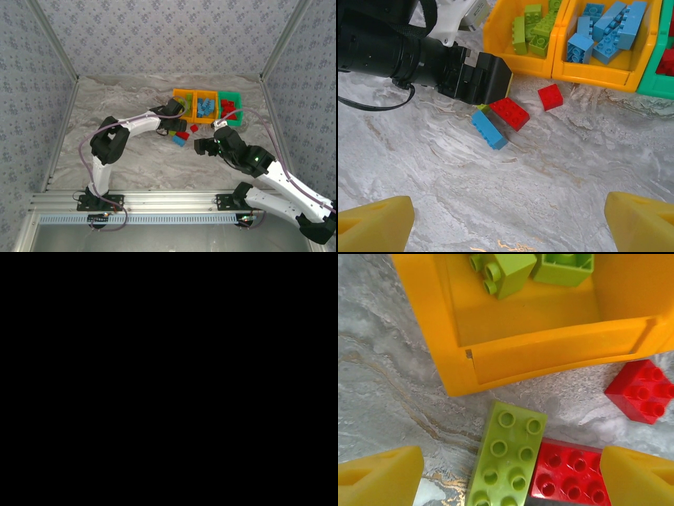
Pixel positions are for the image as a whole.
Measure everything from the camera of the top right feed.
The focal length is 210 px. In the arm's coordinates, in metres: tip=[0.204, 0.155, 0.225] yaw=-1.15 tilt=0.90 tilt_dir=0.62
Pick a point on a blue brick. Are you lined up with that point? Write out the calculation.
Blue brick: pixel (488, 129)
Spot straight below the gripper: (547, 213)
Gap right in the picture ≈ -0.073 m
Gap up in the picture ≈ 0.118 m
Picture right, in the arm's axes = (cos(yaw), sin(yaw)) = (cos(-1.15), sin(-1.15)) = (0.408, -0.913)
Picture up, in the arm's axes = (-sin(yaw), cos(yaw)) = (0.913, 0.408)
Move = gap right × picture right + gap up × picture up = -0.073 × (0.408, -0.913) + 0.118 × (0.913, 0.408) = (0.078, 0.115) m
Target = tip + move = (0.204, 0.155) + (0.078, 0.115) = (0.282, 0.270) m
Distance to move = √(0.078² + 0.115²) = 0.139 m
Lined up (within 0.02 m)? 0.139 ≥ 0.02, so no
